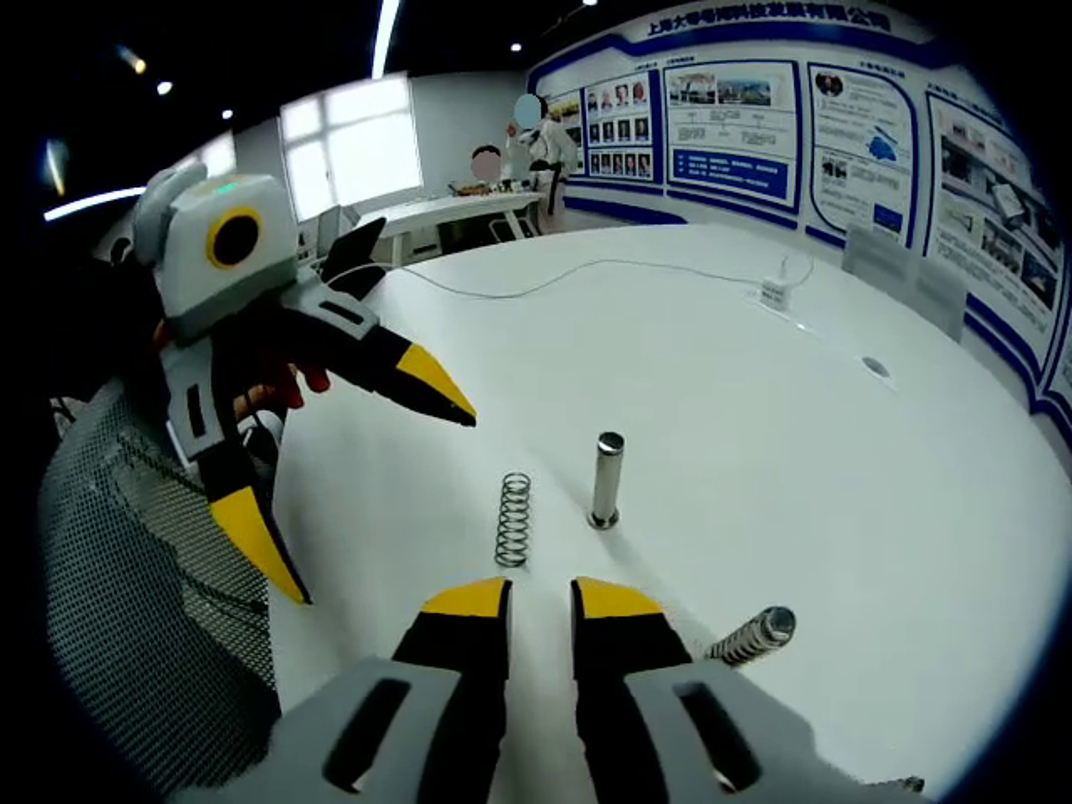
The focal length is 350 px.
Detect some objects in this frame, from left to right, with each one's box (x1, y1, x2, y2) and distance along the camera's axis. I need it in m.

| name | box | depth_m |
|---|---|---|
| white desk | [362, 193, 541, 266] | 1.666 |
| metal spring | [494, 472, 531, 568] | 0.170 |
| silver metal pin | [588, 432, 625, 529] | 0.172 |
| metal spring | [705, 606, 796, 667] | 0.079 |
| white power adapter | [760, 258, 792, 312] | 0.369 |

